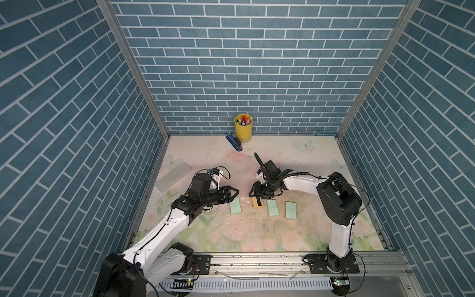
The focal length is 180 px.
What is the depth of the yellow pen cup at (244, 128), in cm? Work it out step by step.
Edge pixels: (244, 113), (244, 142)
Real size ≈ 18.5 cm
Apparent size = 142 - 113 = 29 px
Depth = focal length * real size / apparent size = 180 * 18.5 / 29 = 114.8 cm
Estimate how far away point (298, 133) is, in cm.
127.4
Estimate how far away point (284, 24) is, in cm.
77.3
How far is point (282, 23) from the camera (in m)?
0.771
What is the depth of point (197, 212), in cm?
60.8
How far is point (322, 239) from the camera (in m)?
0.821
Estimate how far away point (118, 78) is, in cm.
81.2
